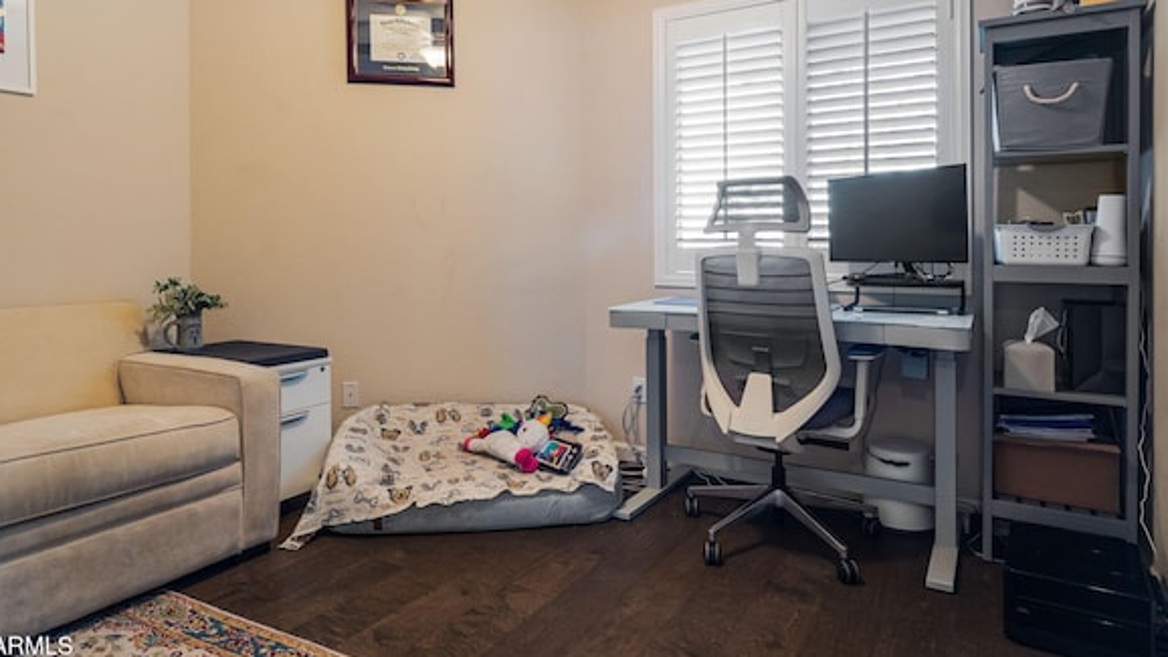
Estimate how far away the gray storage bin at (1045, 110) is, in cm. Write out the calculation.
Edge pixels: (993, 102), (1107, 102)
True size ≈ 36.5 cm
Apparent size = 1107 - 993 = 114 px
Focal length ≈ 700 px
Distance from the camera = focal length · true size / apparent size = 700 · 36.5 / 114 = 224.1 cm
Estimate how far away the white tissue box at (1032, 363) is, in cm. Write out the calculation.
Edge pixels: (1029, 341), (1030, 392)
True size ≈ 16.5 cm
Apparent size = √((1030 - 1029)² + (392 - 341)²) = 51 px
Distance from the camera = focal length · true size / apparent size = 700 · 16.5 / 51 = 226.5 cm
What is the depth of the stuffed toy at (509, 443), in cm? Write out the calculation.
Edge pixels: (460, 446), (545, 446)
True size ≈ 37.0 cm
Apparent size = 545 - 460 = 85 px
Distance from the camera = focal length · true size / apparent size = 700 · 37.0 / 85 = 304.7 cm
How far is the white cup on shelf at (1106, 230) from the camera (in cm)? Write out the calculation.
Edge pixels: (1108, 194), (1108, 266)
True size ≈ 22.3 cm
Apparent size = 266 - 194 = 72 px
Distance from the camera = focal length · true size / apparent size = 700 · 22.3 / 72 = 216.8 cm
